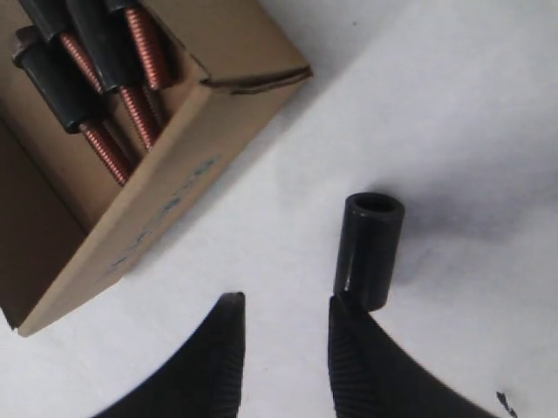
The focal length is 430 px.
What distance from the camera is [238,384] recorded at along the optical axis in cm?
10.7

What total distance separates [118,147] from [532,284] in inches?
6.17

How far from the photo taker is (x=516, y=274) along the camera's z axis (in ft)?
0.405

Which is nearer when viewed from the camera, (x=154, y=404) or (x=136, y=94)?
(x=154, y=404)

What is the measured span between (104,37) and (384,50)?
9.9 centimetres

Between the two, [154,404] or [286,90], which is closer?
[154,404]

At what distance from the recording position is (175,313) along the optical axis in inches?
8.01

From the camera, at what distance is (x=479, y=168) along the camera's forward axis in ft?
0.395

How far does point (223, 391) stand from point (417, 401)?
1.48 inches

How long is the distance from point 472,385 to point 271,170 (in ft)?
0.319

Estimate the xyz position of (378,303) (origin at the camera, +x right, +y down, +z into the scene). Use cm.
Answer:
(2.9, 3.5, 13.5)

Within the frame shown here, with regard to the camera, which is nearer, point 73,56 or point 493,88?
point 493,88

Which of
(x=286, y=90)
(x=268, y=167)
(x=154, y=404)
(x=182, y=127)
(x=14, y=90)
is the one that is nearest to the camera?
(x=154, y=404)

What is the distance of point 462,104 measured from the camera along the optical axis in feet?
0.387

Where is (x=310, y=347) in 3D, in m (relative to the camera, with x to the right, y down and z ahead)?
(0.010, 0.062, 0.168)

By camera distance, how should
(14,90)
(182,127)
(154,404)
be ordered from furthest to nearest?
(14,90) → (182,127) → (154,404)

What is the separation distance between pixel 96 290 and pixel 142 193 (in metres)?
0.098

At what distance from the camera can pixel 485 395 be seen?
13.8 centimetres

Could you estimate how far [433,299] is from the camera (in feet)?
0.452

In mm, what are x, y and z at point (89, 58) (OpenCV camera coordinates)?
(-74, -50, 164)

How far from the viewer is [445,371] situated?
0.468ft

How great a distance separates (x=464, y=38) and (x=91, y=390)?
274 mm

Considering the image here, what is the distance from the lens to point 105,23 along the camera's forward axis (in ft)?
0.506
